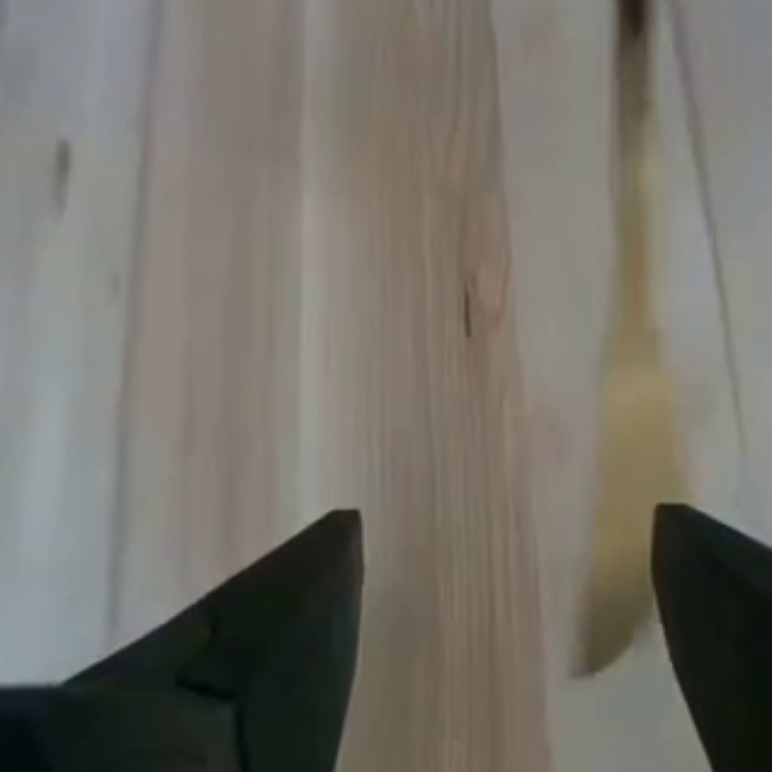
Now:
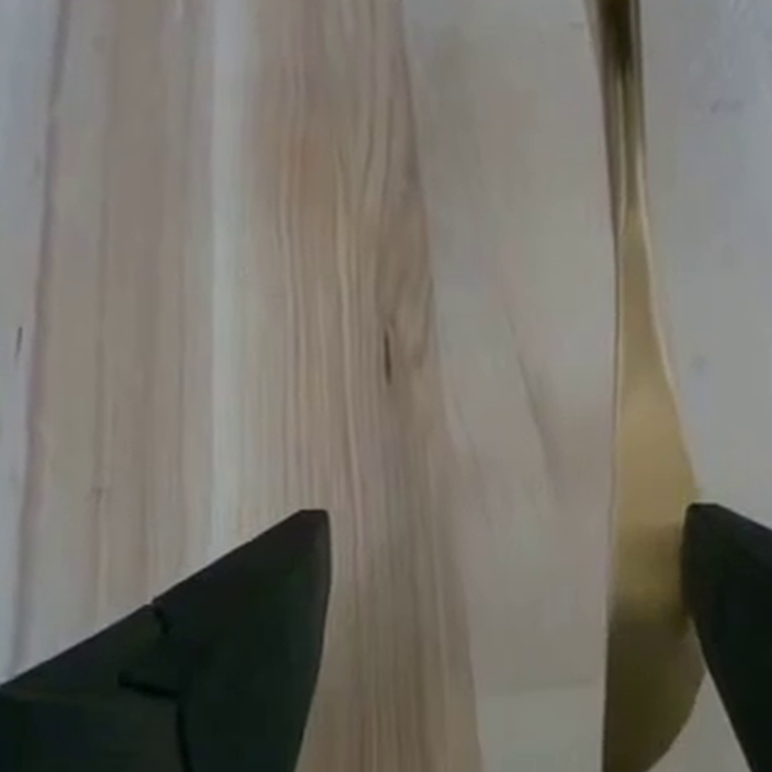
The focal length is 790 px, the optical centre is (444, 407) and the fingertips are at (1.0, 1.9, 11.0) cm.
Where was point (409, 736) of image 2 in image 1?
[480, 697]
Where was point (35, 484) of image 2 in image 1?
[129, 433]
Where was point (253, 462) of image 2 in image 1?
[338, 417]
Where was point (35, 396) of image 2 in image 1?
[130, 349]
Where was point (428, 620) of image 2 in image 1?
[501, 587]
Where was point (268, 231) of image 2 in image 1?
[355, 198]
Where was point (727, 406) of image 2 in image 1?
out of view
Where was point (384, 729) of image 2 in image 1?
[457, 689]
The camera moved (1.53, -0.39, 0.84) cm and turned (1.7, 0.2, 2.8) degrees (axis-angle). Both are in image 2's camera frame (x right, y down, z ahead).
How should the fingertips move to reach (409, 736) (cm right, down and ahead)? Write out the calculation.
Same point in image 1: (480, 697)
Lens distortion: small
Without the rotation = (480, 697) rotated by (-1.7, -0.2, -2.8) degrees = (492, 722)
Disparity in x = 492 - 409 = 83 px
Pixels from centre = 492 - 444 = 48 px
Depth = (focal length * move right - pixels from centre * move ahead) / disparity = (790 * 1.53 - 48 * 0.84) / 83 = (1208.7 - 40.32) / 83 = 1168.38 / 83 = 14.1 cm
Right of the camera = (x - centre x) * depth / focal length = (409 - 444) * 14.1 / 790 = -0.6 cm
Down from the camera = (y - centre y) * depth / focal length = (736 - 407) * 14.1 / 790 = 5.9 cm
From the fingertips = (right, down, depth) - fingertips = (-0.6, 5.9, 14.1) - (1.0, 1.9, 11.0) = (-1.6, 4.0, 3.1) cm
Would the fingertips close on that exact spot? no
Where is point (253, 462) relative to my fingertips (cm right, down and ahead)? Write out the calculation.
Same point in image 1: (338, 417)
Lens distortion: small
Without the rotation = (338, 417) rotated by (-1.7, -0.2, -2.8) degrees = (336, 446)
Disparity in x = 336 - 253 = 83 px
Pixels from centre = 336 - 444 = -108 px
Depth = (focal length * move right - pixels from centre * move ahead) / disparity = (790 * 1.53 - (-108) * 0.84) / 83 = (1208.7 - (-90.72)) / 83 = 1299.42 / 83 = 15.7 cm
Right of the camera = (x - centre x) * depth / focal length = (253 - 444) * 15.7 / 790 = -3.8 cm
Down from the camera = (y - centre y) * depth / focal length = (462 - 407) * 15.7 / 790 = 1.1 cm
From the fingertips = (right, down, depth) - fingertips = (-3.8, 1.1, 15.7) - (1.0, 1.9, 11.0) = (-4.8, -0.8, 4.7) cm
Would the fingertips close on that exact spot? no
